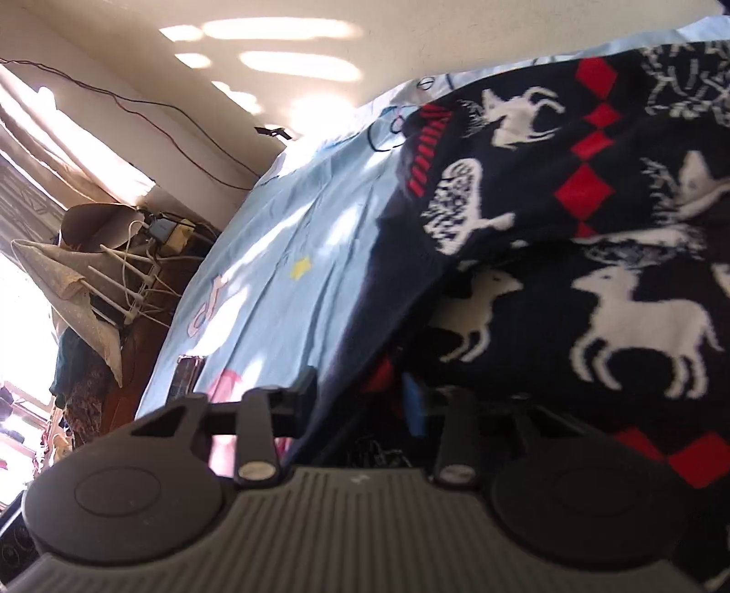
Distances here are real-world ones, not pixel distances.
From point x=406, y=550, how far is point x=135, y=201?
Close to 865 millimeters.

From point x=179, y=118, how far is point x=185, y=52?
Close to 211 millimeters.

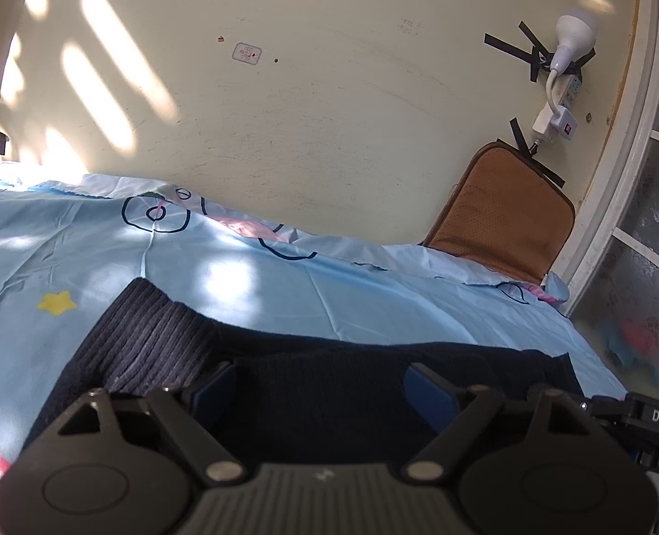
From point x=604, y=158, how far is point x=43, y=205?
Close to 993 millimeters.

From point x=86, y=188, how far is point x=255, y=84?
Close to 248 millimeters.

